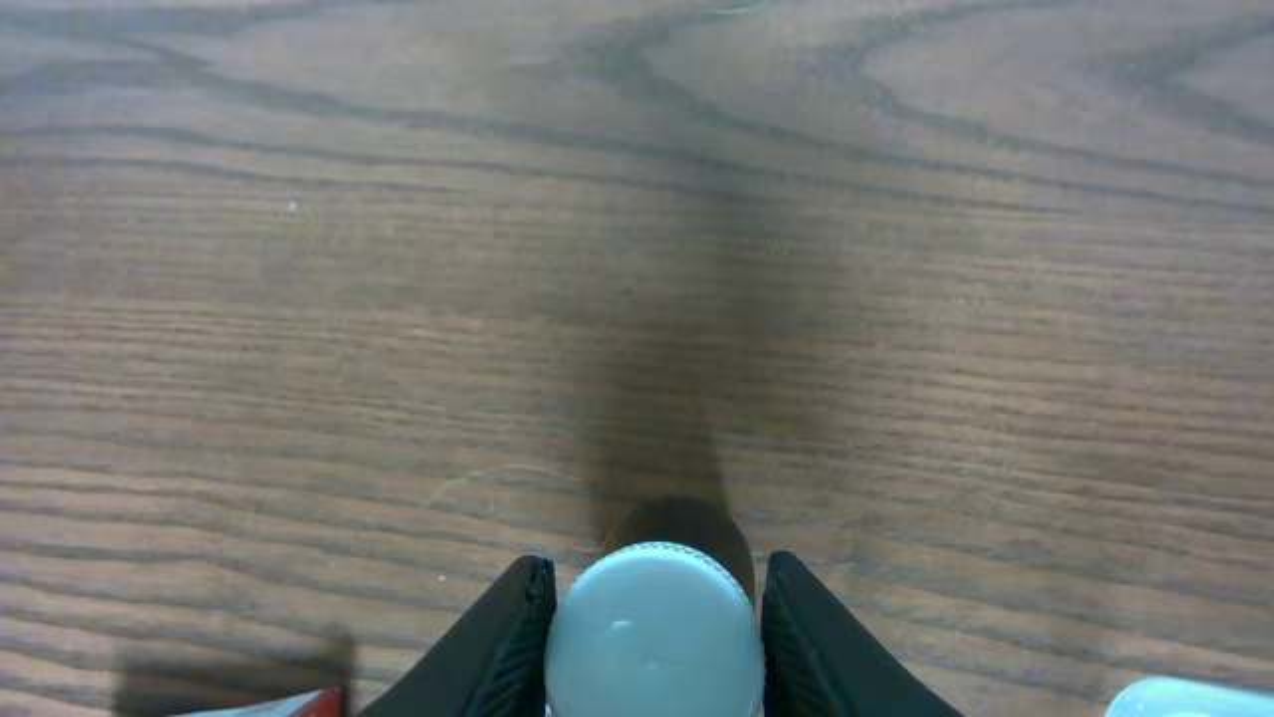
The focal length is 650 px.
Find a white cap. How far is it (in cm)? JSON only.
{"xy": [657, 654], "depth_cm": 8.0}
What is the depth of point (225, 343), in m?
0.226
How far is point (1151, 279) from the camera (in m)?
0.212
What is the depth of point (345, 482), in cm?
20.8
